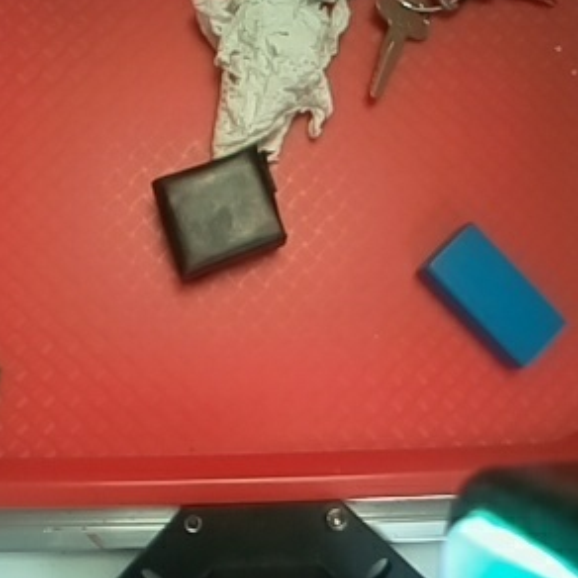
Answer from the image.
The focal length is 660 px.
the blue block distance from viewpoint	10.7 in
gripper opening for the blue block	1.3 in
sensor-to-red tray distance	10.8 in
